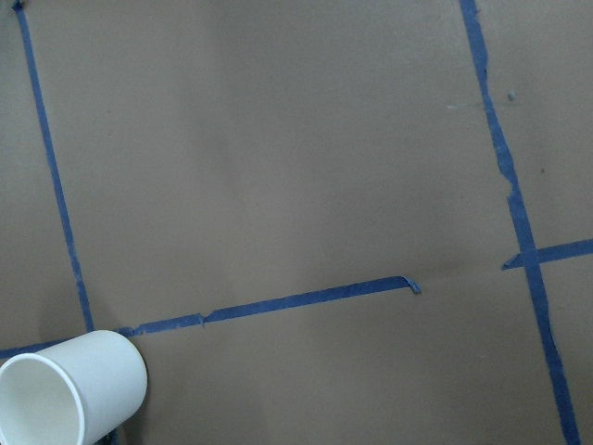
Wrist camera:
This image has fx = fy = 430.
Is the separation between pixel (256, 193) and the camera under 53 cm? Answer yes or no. Yes.
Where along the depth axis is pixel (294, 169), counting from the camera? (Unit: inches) ~13.7 in.
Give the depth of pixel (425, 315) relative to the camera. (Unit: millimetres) ~321 mm.
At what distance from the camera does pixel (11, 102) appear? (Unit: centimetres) ~43.8 cm.
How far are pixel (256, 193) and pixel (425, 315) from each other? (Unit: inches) ~6.5 in.
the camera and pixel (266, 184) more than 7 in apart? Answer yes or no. Yes.
